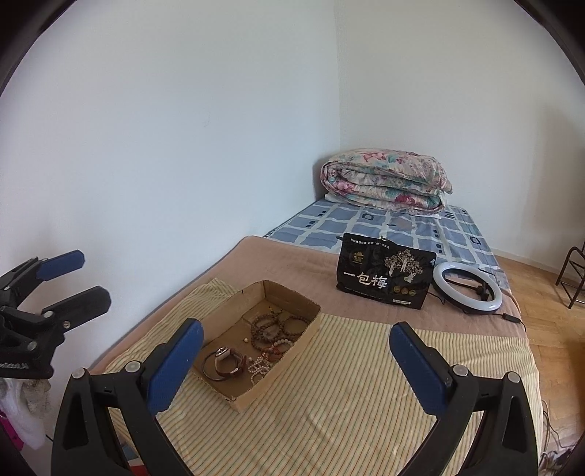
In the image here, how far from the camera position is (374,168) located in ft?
3.524

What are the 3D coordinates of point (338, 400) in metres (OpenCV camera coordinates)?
(0.074, 0.243, 0.315)

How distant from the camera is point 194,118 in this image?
488mm

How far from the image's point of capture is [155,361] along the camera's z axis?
71 mm

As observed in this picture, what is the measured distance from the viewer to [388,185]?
110.5 cm

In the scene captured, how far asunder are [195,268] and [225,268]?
9.5cm

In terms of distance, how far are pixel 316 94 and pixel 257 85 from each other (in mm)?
561

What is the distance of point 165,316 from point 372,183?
1.136 m

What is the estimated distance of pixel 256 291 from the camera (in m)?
0.512

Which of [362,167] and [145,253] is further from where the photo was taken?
[362,167]

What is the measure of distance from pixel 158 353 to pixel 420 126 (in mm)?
1736

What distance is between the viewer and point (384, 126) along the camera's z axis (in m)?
1.324

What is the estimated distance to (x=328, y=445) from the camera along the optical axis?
0.245 m

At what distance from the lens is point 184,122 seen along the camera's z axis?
46.6 centimetres

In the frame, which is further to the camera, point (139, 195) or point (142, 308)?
point (142, 308)

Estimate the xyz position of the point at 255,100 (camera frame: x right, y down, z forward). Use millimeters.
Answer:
(-140, -559, 672)

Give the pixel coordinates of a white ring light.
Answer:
(467, 287)

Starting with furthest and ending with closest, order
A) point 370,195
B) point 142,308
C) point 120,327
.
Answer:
point 370,195, point 142,308, point 120,327
